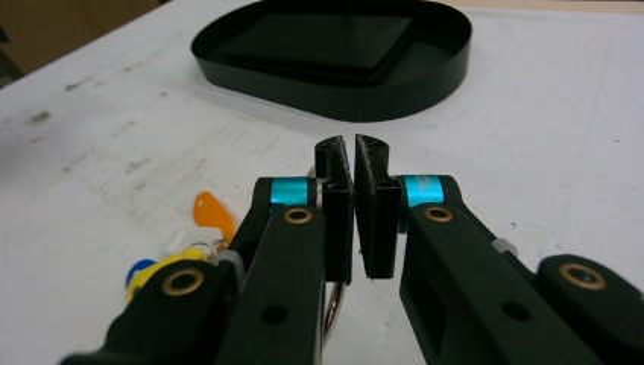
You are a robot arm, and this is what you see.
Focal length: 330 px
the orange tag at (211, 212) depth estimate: 20.6 centimeters
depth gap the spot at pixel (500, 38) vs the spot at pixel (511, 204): 11.6 centimeters
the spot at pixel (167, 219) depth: 22.3 centimeters
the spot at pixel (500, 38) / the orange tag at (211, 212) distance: 28.7 centimeters
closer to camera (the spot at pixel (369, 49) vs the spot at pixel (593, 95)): the spot at pixel (593, 95)
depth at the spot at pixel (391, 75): 28.6 centimeters
